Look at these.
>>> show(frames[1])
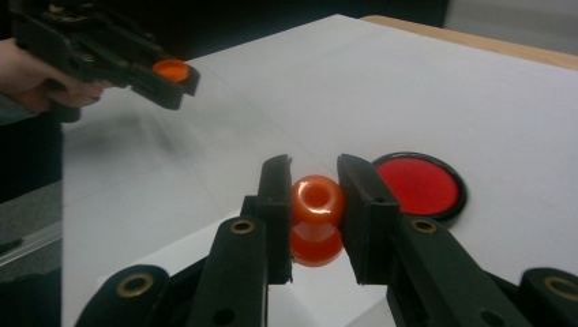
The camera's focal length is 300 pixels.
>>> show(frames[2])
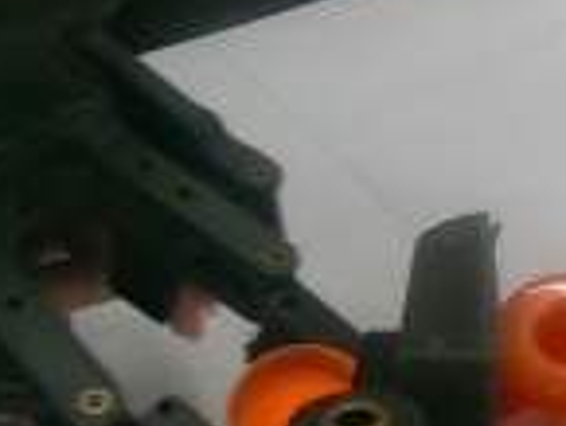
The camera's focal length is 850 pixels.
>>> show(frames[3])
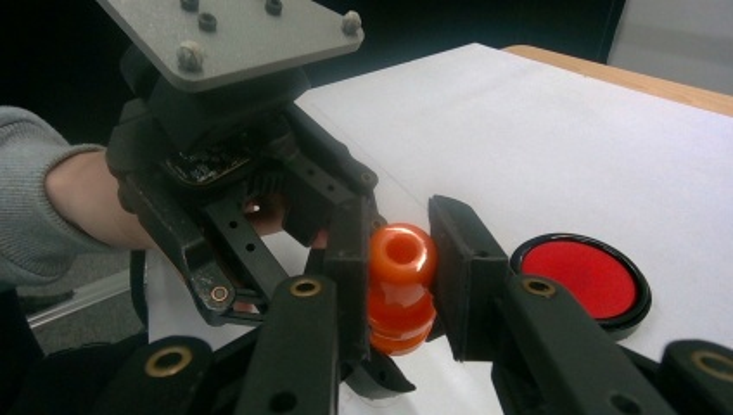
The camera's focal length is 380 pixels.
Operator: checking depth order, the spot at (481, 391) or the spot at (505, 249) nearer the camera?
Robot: the spot at (481, 391)
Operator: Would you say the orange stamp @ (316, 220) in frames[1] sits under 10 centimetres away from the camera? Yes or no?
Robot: yes
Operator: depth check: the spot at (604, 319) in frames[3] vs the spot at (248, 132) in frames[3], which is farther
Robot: the spot at (604, 319) in frames[3]
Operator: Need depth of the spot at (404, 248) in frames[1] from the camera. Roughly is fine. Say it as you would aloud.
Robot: six centimetres
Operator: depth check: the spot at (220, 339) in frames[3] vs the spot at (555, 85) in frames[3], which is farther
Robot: the spot at (555, 85) in frames[3]
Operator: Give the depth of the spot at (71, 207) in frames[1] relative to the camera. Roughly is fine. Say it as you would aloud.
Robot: twenty-four centimetres
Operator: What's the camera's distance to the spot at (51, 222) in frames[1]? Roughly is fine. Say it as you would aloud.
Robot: one hundred sixteen centimetres
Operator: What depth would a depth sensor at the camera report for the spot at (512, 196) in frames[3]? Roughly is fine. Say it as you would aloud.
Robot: twenty-nine centimetres
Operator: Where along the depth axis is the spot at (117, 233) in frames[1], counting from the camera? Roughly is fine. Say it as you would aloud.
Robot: twenty-two centimetres
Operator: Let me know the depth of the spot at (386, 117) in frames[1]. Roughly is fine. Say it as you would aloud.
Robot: twenty-nine centimetres
